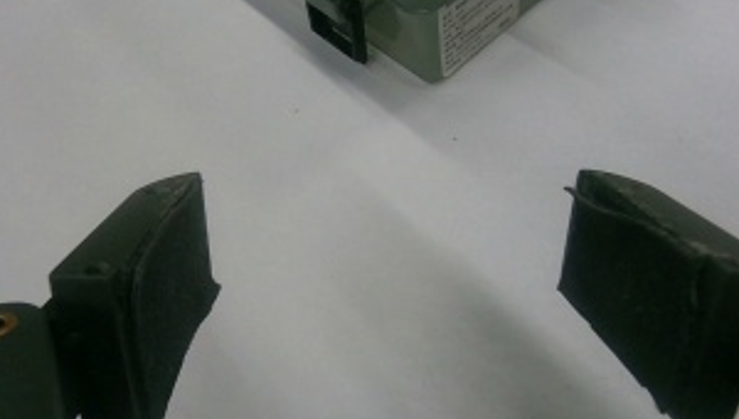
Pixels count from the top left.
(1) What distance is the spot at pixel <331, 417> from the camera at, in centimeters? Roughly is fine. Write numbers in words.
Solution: thirteen centimetres
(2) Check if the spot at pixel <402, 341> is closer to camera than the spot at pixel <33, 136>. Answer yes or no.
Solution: yes
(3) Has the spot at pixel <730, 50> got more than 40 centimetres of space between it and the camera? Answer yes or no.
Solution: no
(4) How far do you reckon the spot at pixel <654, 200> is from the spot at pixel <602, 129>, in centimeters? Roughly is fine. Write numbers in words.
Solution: eight centimetres
